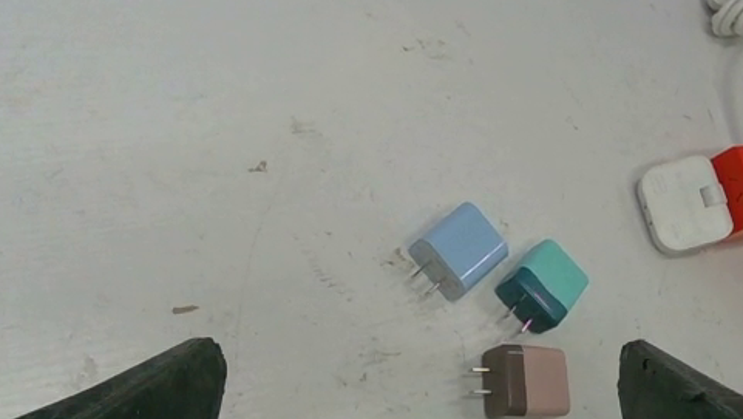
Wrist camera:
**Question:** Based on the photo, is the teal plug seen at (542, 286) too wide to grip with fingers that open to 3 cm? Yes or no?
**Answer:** Yes

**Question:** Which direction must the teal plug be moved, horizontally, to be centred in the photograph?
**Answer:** Left

